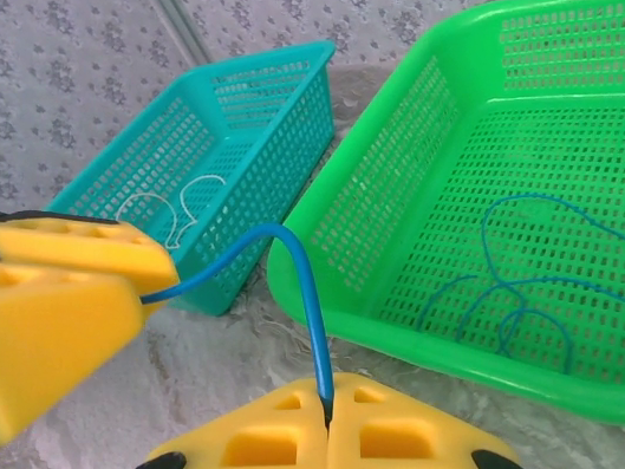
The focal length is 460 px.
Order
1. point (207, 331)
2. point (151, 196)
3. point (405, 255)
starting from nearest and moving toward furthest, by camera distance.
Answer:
1. point (405, 255)
2. point (207, 331)
3. point (151, 196)

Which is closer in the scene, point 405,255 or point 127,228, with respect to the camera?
point 127,228

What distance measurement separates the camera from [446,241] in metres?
0.381

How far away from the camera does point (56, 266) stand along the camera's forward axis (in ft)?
0.465

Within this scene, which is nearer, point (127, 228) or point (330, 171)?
point (127, 228)

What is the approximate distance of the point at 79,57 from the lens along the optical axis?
0.727 m

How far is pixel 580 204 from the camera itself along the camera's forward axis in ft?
1.150

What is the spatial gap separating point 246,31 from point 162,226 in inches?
15.97

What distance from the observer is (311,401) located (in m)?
0.081

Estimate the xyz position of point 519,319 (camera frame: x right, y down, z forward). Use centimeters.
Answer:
(14.0, 5.7, 30.9)

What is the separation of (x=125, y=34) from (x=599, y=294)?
0.794m

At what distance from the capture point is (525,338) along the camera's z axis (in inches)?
11.80

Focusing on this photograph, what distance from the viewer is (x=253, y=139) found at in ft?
2.112

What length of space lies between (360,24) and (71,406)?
23.61 inches

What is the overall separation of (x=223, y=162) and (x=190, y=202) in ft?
0.258

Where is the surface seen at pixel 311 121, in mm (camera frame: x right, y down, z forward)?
(-1, -124, 502)

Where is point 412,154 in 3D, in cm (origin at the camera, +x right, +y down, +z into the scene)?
(9.1, -7.3, 41.7)

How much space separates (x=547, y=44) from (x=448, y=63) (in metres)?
0.091

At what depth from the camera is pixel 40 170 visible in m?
0.706

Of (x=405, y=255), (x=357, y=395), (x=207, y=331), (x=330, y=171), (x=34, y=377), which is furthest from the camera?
(x=207, y=331)

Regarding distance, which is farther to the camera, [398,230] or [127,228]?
[398,230]

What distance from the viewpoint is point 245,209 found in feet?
1.383

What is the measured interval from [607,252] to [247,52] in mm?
698
